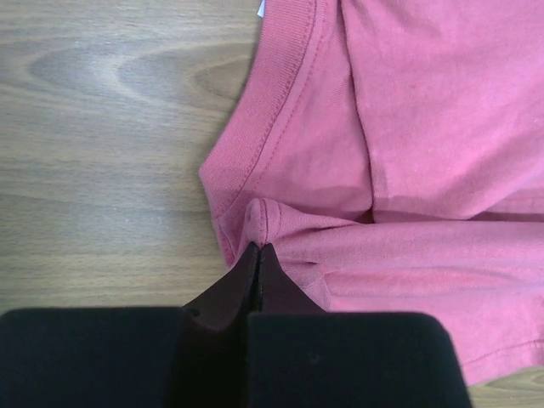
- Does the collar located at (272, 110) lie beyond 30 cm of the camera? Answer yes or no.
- No.
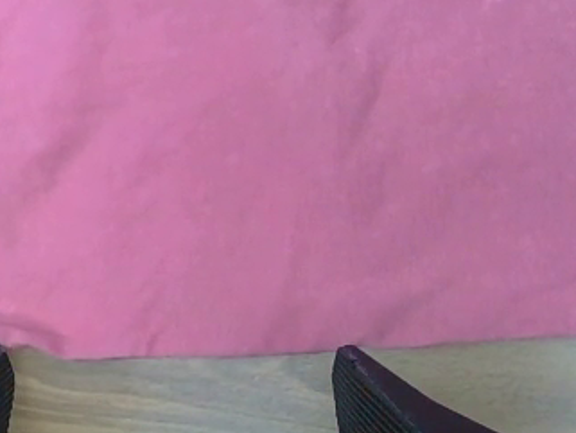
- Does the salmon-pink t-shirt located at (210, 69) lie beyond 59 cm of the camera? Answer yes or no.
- No.
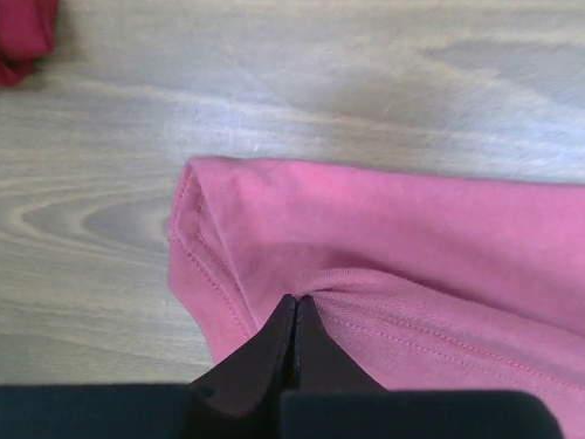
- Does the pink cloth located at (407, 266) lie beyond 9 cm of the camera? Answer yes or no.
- Yes.
